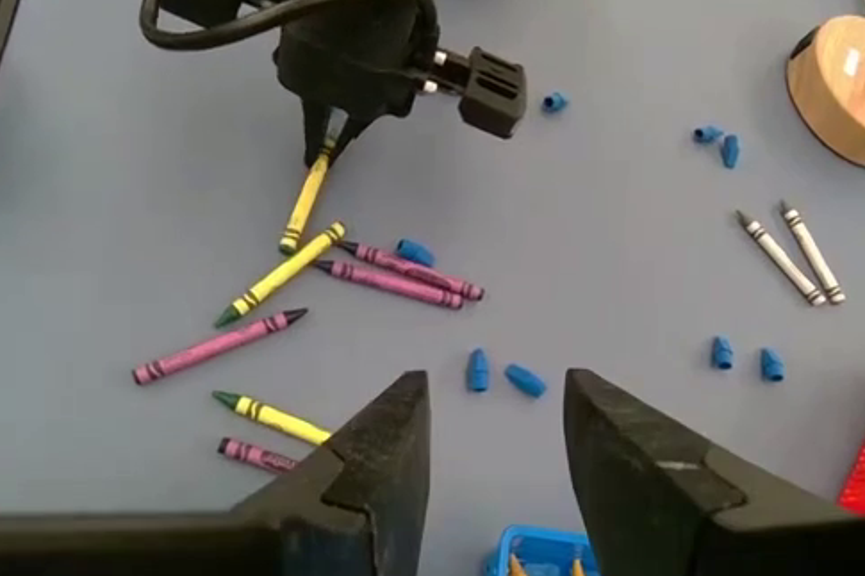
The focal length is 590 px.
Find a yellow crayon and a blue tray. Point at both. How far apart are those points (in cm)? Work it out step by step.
Yellow crayon: pixel (291, 266), depth ≈ 32.5 cm
Blue tray: pixel (544, 548), depth ≈ 28.2 cm
Offset in the image plane ≈ 19.3 cm
Depth offset = 32.5 − 28.2 = 4.3 cm
Total distance = √(offset in the image plane² + depth offset²) = √(19.3² + 4.3²) = 19.8 cm
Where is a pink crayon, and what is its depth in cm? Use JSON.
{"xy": [164, 366], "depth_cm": 29.2}
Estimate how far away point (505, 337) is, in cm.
35.4
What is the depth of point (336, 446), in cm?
7.5
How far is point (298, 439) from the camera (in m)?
0.301
